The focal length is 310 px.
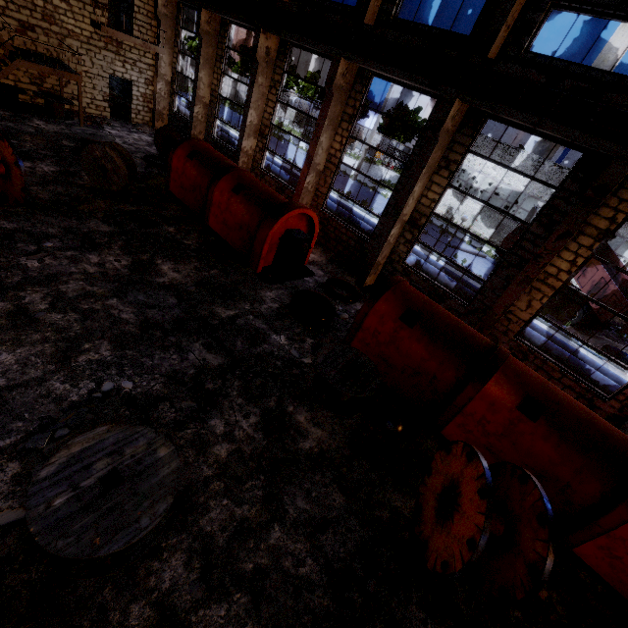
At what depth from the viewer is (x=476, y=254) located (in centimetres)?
2489

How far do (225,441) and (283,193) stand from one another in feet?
41.1

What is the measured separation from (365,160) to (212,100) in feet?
122

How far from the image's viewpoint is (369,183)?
114 feet

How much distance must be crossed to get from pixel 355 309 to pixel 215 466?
7193 mm

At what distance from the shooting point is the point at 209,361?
22.6 ft

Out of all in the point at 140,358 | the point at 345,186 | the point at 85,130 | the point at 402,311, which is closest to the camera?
the point at 140,358

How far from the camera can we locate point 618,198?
7.88m

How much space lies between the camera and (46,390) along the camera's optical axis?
17.0ft

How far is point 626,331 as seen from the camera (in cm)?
1645

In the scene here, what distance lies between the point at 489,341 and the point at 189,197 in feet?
37.2

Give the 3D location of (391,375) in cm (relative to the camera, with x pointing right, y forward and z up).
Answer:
(195, 796, -155)

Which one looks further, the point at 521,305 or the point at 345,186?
the point at 345,186

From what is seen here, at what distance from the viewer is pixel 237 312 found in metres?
8.50

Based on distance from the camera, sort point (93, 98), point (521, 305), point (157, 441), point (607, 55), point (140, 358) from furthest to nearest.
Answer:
point (607, 55) > point (93, 98) > point (521, 305) > point (140, 358) > point (157, 441)

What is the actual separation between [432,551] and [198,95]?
20.8 m

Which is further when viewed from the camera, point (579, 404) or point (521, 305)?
point (521, 305)

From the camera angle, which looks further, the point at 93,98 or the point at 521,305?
the point at 93,98

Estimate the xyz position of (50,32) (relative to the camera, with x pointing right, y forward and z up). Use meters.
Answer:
(-12.52, 14.92, 13.36)

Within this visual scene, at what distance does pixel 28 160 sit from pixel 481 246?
94.4ft

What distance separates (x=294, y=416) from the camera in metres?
6.55

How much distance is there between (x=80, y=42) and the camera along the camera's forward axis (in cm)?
1580

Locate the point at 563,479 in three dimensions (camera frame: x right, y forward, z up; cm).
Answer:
(474, 596, -314)
